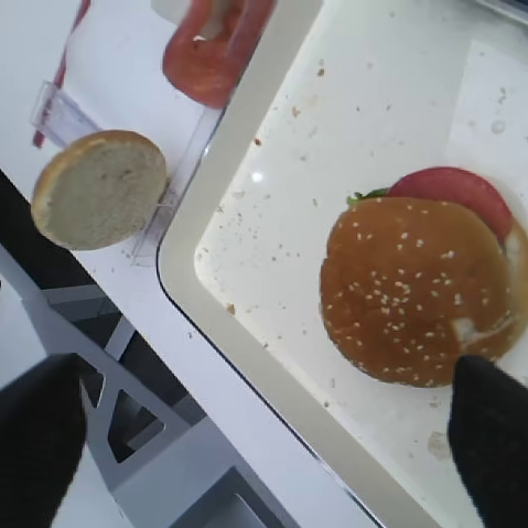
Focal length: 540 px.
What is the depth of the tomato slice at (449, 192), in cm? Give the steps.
True span ≈ 4.7 cm
Opposite edges: (408, 174), (511, 220)
Span in pixels = √((511 − 408)² + (220 − 174)²) = 113 px
Depth = focal length × true span / span in pixels = 540 × 4.7 / 113 = 22.5 cm
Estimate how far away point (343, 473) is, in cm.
27.3
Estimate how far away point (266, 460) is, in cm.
32.9
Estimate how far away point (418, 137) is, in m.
0.265
